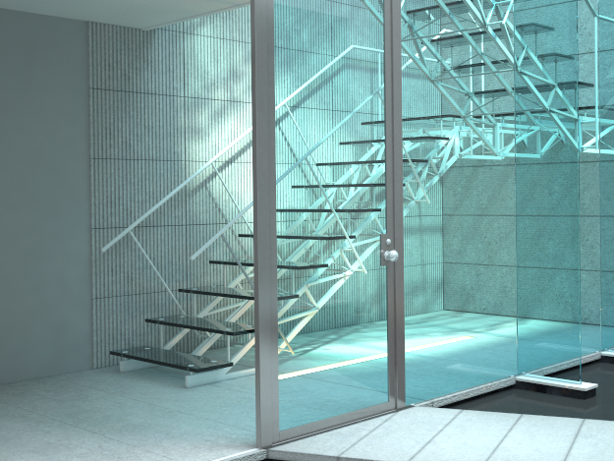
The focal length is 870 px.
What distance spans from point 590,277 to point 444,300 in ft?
4.76

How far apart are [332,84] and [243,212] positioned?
1187 mm

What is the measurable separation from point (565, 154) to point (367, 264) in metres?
1.31

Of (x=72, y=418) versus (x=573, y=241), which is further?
(x=573, y=241)

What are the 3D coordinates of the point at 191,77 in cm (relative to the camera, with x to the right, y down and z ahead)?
(-73, -97, 557)

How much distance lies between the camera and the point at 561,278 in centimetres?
444

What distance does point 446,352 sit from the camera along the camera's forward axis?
4225 millimetres

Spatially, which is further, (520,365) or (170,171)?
(170,171)

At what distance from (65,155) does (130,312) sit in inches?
39.4

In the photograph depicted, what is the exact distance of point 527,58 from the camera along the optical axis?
178 inches

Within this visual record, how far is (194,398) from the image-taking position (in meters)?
4.32

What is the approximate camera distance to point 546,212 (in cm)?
448

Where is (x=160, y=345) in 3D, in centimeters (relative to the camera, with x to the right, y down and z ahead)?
(-89, 70, 545)

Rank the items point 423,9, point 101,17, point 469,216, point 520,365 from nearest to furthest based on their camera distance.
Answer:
point 423,9, point 469,216, point 520,365, point 101,17

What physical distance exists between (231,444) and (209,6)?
2.37 m

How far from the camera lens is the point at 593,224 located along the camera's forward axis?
5.22 meters

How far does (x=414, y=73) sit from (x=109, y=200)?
6.87 ft

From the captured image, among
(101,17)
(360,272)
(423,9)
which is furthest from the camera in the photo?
(101,17)

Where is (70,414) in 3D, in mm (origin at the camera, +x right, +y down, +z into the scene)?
(-1072, 834, 4081)

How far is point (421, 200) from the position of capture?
4.08 m

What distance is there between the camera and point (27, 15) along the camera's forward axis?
484 cm

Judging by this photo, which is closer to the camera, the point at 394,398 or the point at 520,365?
the point at 394,398

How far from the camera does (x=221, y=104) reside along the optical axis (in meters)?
5.73
